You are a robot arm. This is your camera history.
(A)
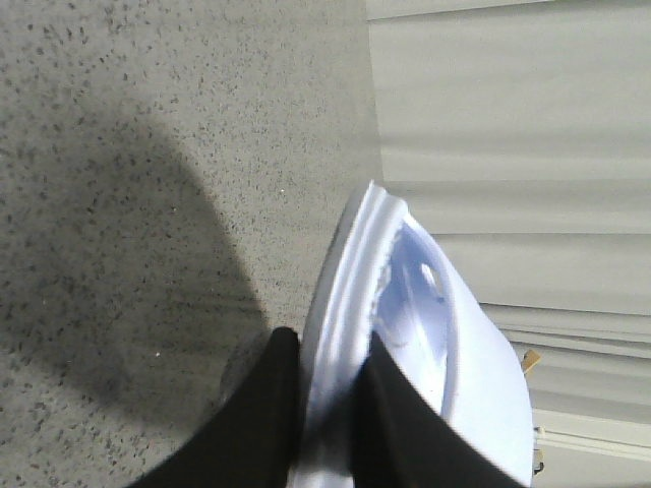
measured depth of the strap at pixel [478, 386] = 14.0 cm
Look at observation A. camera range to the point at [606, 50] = 53.8 cm
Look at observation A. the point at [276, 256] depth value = 34.5 cm
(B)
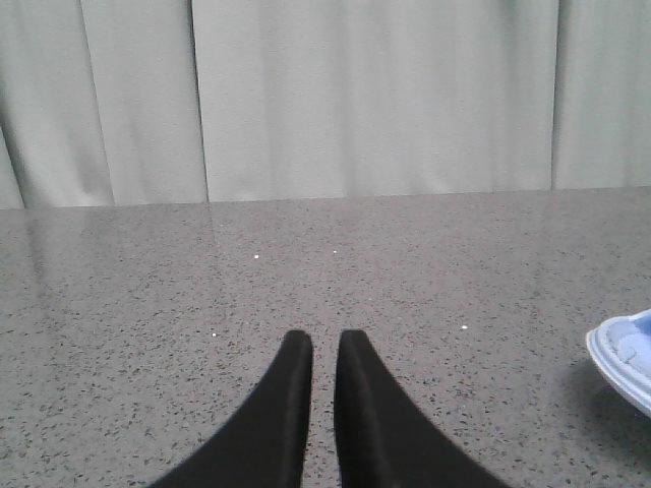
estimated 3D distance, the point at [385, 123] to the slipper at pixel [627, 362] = 44.7 cm
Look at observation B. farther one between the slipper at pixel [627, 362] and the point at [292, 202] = The point at [292, 202]
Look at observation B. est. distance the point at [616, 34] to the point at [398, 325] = 47.2 cm
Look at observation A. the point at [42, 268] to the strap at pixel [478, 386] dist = 13.4 cm
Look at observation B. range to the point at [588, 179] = 63.1 cm
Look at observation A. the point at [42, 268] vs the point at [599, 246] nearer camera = The point at [42, 268]
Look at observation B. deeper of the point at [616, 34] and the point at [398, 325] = The point at [616, 34]
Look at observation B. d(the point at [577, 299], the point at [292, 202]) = 34.7 cm
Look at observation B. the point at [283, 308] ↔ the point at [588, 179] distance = 46.4 cm
